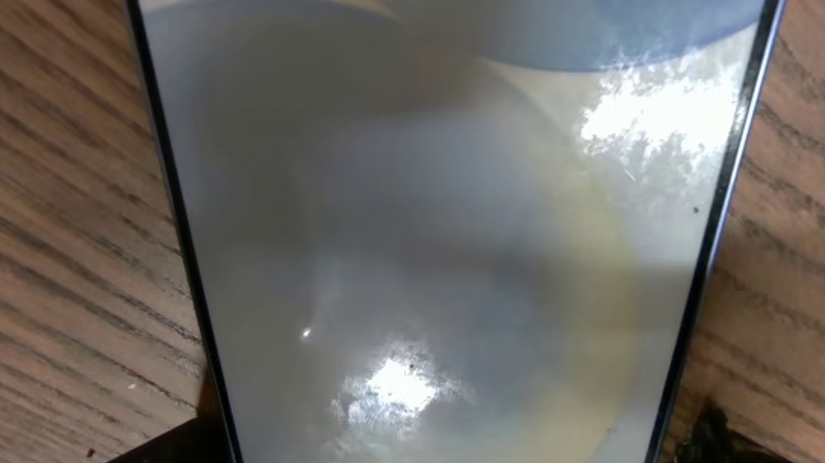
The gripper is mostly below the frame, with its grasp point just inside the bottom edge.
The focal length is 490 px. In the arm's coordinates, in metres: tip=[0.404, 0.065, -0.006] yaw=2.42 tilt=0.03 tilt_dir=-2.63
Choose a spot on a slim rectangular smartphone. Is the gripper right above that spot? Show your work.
Slim rectangular smartphone: at (450, 161)
Spot straight below the gripper: (458, 445)
Offset right in the picture ~ -0.001 m
Offset up in the picture ~ 0.056 m
Picture right, in the arm's axes = (cos(yaw), sin(yaw)) = (cos(2.42), sin(2.42)) = (-0.751, 0.661)
Picture up, in the arm's axes = (-sin(yaw), cos(yaw)) = (-0.661, -0.751)
Move = offset right * picture right + offset up * picture up = -0.001 * (-0.751, 0.661) + 0.056 * (-0.661, -0.751) = (-0.036, -0.043) m
New position = tip + move = (0.404, 0.065) + (-0.036, -0.043) = (0.368, 0.022) m
Distance to move = sqrt((-0.036)**2 + (-0.043)**2) = 0.056 m
Lined up (within 0.02 m)? 0.056 >= 0.02, so no
